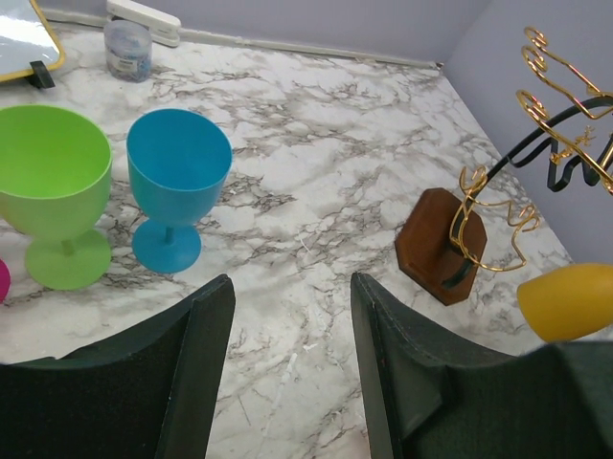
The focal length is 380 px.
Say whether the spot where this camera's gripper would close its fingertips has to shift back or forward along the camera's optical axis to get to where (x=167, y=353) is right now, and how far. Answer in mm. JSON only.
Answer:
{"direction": "back", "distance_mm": 71}

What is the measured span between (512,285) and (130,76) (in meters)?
0.676

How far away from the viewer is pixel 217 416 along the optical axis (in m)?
0.361

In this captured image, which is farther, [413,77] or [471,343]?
[413,77]

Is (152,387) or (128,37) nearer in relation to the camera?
(152,387)

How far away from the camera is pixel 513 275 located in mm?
643

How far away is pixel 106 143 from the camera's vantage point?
0.275 metres

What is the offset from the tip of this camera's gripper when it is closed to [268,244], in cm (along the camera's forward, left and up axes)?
(33.2, 4.6, 0.6)

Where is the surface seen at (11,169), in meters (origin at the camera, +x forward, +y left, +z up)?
(0.282, 0.226, 0.049)

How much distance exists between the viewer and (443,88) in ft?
2.926

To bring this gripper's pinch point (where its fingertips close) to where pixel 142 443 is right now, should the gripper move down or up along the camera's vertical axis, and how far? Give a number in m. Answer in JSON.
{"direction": "down", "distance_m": 0.020}

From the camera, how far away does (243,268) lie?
0.450 m

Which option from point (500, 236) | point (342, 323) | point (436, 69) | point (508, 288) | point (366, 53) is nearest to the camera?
point (342, 323)

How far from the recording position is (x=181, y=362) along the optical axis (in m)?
0.086

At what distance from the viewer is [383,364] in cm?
8.9

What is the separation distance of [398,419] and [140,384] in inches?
1.95

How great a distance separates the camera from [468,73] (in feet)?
3.006

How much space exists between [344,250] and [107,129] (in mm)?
346

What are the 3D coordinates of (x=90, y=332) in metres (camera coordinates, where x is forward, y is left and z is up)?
(0.354, 0.209, -0.093)

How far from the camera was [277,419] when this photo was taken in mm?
381

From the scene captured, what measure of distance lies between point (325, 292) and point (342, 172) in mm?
215

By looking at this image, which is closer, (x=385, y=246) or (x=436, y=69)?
(x=385, y=246)

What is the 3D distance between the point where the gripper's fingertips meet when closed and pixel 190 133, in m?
0.235

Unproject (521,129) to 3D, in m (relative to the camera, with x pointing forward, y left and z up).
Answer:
(0.828, -0.471, 0.234)

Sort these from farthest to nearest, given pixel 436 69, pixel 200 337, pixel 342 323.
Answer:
pixel 436 69
pixel 342 323
pixel 200 337

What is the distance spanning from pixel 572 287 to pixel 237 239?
15.12 inches

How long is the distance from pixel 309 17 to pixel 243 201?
435 millimetres
